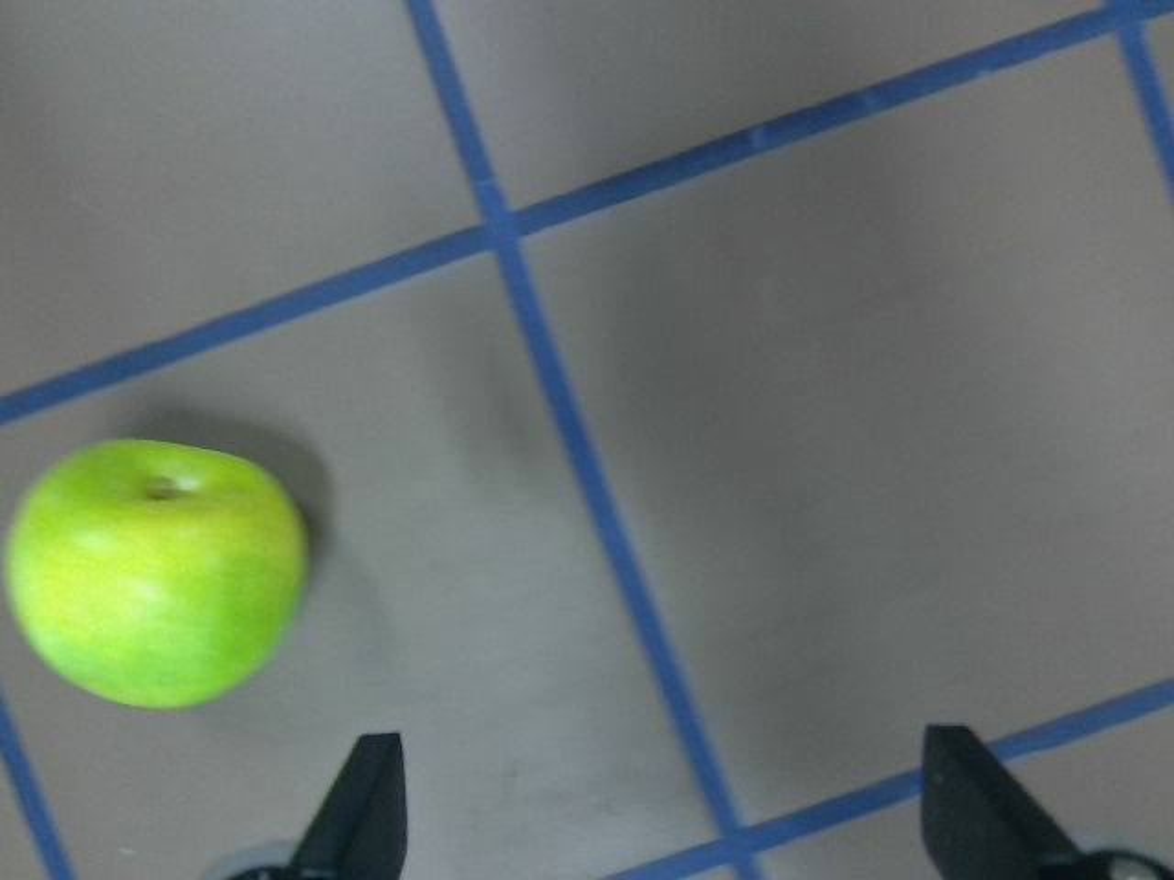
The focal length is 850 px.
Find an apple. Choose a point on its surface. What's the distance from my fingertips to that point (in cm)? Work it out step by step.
Where the fingertips would meet: pixel (657, 748), depth ≈ 16.0 cm
Apple: pixel (156, 554), depth ≈ 25.5 cm
Ahead = object depth - fingertip depth = 25.5 - 16.0 = 9.5 cm
Right of the fingertips ≈ -14.3 cm
Down from the fingertips ≈ -2.4 cm
Distance = √(ahead² + right² + down²) = √(9.5² + (-14.3)² + (-2.4)²) = 17.3 cm
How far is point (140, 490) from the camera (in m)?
0.27
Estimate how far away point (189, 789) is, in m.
0.30
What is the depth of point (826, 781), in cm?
29.9
